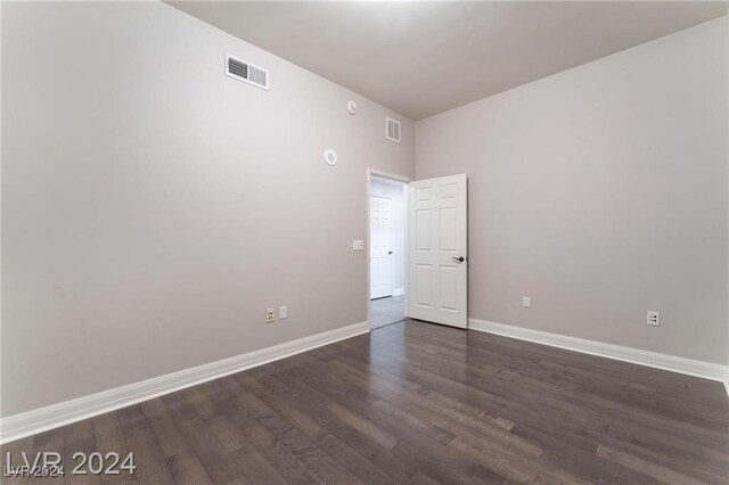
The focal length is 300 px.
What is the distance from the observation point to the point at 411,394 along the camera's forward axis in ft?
7.47

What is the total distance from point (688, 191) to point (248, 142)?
395 cm

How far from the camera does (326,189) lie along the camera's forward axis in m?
3.47

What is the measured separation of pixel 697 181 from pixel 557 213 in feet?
3.48

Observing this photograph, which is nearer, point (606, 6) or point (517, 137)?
point (606, 6)

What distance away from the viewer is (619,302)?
116 inches

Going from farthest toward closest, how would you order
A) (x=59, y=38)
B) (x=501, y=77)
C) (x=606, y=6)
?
(x=501, y=77) > (x=606, y=6) > (x=59, y=38)

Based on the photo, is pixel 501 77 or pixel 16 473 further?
pixel 501 77

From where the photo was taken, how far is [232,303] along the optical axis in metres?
2.74

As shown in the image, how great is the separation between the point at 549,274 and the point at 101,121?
14.0 feet

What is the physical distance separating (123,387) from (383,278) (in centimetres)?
477

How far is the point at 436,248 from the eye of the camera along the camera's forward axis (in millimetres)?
4234

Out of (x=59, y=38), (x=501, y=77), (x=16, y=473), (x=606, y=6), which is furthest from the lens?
(x=501, y=77)

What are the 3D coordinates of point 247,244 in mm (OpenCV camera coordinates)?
(-1097, 16, 2836)

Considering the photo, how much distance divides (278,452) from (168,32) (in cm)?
308

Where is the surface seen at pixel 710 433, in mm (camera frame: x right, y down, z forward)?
(2073, 1144, 1811)

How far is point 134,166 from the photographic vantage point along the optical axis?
2.22 meters

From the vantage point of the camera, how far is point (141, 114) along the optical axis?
225 cm

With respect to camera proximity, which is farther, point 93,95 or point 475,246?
point 475,246

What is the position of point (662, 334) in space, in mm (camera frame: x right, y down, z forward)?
(2711, 835, 2748)

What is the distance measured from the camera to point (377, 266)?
6289 mm

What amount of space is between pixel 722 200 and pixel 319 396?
363 cm

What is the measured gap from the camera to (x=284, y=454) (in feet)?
5.44
